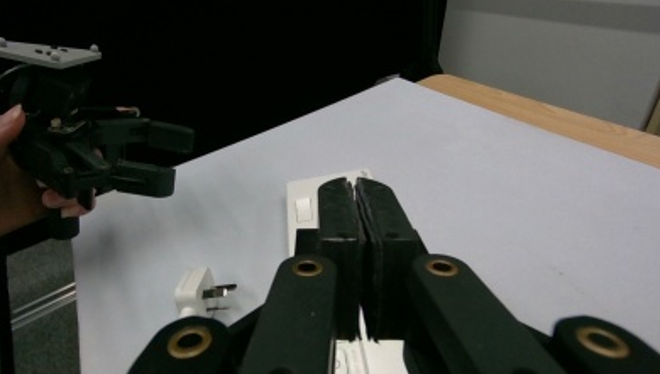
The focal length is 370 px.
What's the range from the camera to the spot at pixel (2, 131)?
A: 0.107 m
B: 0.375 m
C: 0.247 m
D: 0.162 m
C
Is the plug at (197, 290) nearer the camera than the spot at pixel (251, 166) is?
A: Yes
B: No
A
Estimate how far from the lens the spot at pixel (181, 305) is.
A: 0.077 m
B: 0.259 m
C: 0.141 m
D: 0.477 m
B
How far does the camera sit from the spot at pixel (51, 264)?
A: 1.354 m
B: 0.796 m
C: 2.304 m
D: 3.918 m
A
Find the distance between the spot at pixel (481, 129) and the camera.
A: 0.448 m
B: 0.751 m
A
